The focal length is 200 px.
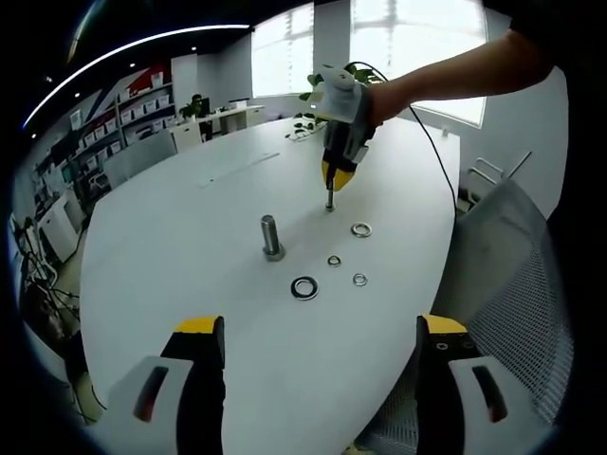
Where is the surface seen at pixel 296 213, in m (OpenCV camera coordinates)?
(-0.033, -0.034, 0.367)

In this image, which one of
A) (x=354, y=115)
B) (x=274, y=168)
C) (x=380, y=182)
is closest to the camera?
(x=354, y=115)

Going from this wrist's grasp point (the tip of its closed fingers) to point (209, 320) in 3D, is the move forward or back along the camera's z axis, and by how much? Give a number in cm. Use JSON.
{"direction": "back", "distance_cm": 2.2}

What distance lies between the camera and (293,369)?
0.166m

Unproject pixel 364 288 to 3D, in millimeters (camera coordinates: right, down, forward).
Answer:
(64, 71, 242)

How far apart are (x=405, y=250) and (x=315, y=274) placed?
14.7cm

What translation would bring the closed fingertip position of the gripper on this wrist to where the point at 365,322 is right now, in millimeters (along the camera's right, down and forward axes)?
(55, 44, 91)

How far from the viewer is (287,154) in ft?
2.108

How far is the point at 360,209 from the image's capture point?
1.250 ft

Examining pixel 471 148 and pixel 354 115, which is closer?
pixel 354 115

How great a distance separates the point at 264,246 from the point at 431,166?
644 mm

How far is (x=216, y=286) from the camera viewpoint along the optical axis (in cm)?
24.1

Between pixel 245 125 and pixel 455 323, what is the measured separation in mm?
3118

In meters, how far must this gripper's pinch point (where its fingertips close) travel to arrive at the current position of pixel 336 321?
0.105

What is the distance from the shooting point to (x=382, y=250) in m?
0.293

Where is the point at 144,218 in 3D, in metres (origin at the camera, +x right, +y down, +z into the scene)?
(-0.429, -0.035, 0.374)

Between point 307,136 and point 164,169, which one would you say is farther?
point 307,136

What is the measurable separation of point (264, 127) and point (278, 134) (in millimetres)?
258

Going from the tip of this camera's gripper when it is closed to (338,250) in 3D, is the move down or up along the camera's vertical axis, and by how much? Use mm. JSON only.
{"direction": "up", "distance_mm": 31}

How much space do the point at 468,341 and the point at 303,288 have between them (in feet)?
0.655

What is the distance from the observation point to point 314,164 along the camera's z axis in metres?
0.560

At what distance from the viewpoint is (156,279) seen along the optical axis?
0.791ft

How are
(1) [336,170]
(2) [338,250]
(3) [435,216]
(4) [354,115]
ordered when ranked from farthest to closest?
(3) [435,216] > (1) [336,170] > (2) [338,250] > (4) [354,115]

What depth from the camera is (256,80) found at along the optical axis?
2.936 meters

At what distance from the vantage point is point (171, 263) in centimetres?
26.9

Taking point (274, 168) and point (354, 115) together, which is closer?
point (354, 115)

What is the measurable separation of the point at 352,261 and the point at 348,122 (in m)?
0.193
